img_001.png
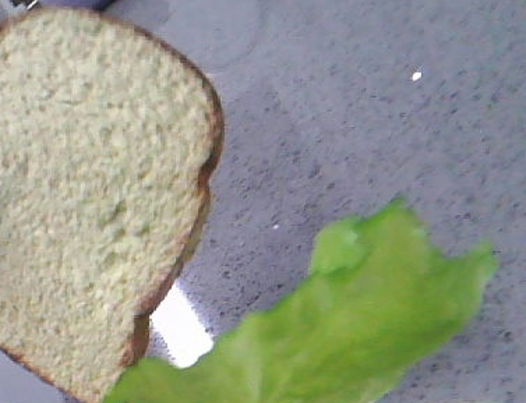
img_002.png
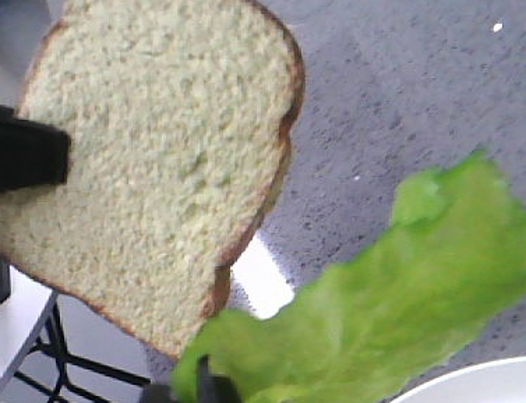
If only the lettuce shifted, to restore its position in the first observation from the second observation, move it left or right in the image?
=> Left.
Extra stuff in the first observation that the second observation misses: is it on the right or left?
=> Right.
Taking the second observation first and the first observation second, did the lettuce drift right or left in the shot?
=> Left.
